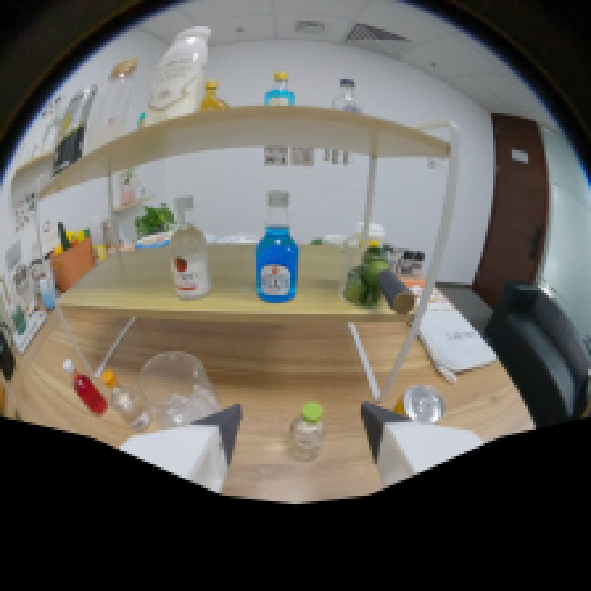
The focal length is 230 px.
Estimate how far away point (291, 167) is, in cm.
169.4
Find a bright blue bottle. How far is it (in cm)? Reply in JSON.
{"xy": [278, 254], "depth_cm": 19.2}
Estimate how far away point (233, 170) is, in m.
1.67
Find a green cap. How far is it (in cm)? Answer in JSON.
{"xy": [310, 412], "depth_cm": 18.1}
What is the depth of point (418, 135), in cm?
12.4
